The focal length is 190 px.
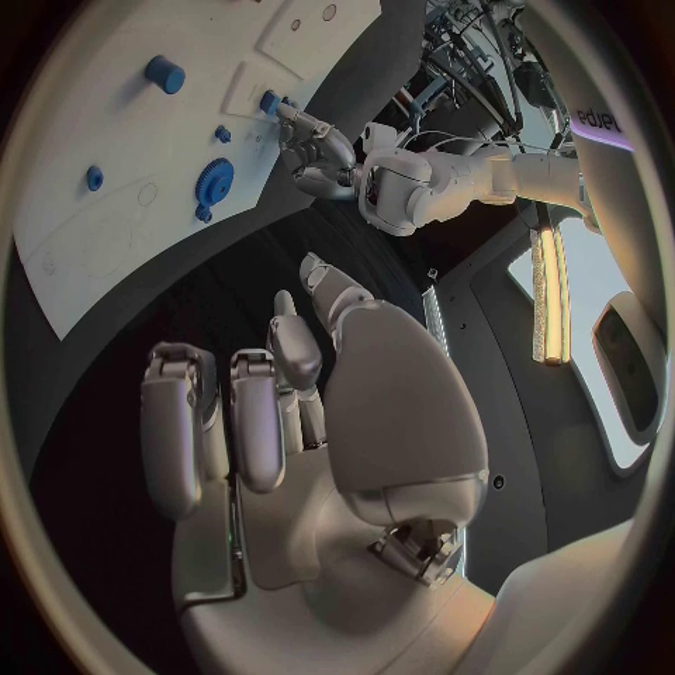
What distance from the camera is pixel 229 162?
0.199 meters

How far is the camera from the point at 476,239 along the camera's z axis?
220.4 cm

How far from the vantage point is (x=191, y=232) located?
0.236 meters

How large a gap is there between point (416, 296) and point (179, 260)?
114.86 inches

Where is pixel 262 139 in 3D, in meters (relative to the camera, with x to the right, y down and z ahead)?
(-0.112, -0.251, 0.227)

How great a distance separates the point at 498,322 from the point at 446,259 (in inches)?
51.66

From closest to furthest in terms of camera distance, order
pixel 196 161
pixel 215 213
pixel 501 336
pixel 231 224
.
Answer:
pixel 196 161 < pixel 215 213 < pixel 231 224 < pixel 501 336

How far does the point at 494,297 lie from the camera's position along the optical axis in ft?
5.485

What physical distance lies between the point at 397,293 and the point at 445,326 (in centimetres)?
77.0

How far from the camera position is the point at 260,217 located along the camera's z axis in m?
0.448

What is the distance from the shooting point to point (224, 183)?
0.677ft

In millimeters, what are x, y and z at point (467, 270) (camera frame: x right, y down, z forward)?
(1944, -757, 2250)

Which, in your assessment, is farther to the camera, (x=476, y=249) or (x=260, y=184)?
(x=476, y=249)

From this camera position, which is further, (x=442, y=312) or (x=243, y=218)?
(x=442, y=312)

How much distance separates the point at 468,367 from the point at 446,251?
1.588 metres

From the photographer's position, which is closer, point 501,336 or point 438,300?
point 501,336

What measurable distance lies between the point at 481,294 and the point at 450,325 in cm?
50.7

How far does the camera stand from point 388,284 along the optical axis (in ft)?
6.208

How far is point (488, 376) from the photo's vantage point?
1.359 meters

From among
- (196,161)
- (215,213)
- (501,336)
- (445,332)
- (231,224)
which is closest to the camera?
(196,161)

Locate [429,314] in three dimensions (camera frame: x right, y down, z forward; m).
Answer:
(1.404, -0.255, 2.515)

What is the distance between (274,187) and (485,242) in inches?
123.69

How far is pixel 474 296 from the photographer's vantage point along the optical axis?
193.8cm
